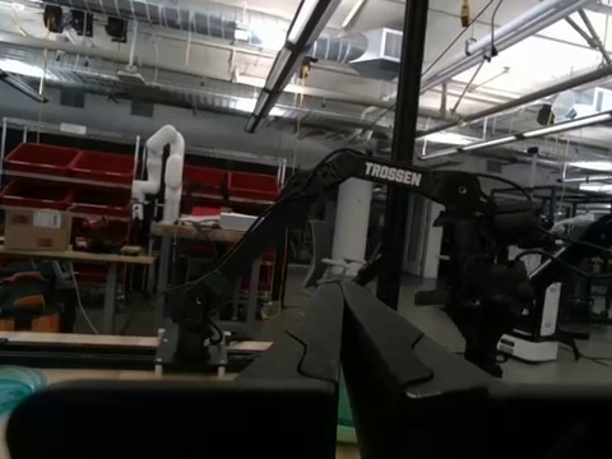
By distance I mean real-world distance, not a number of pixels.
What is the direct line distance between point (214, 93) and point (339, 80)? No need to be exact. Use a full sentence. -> Measured point to point, point (214, 93) and point (339, 80) are 145 centimeters apart.
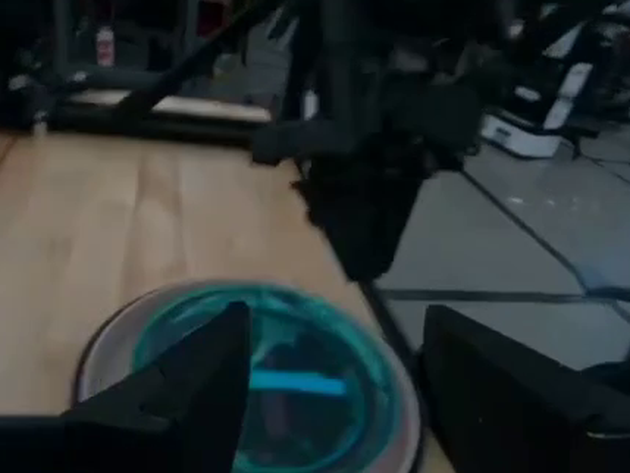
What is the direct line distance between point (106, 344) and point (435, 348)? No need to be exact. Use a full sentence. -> Measured point to point, point (106, 344) and point (435, 348) are 25 centimeters apart.
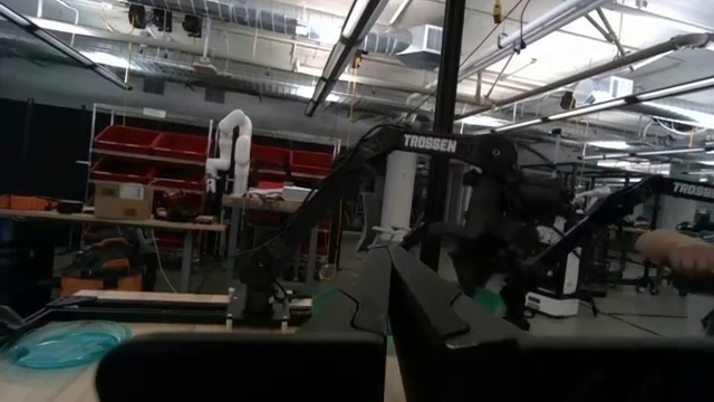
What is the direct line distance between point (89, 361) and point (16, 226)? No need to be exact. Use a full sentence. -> Measured point to point, point (89, 361) and point (16, 226) are 290 centimeters apart.
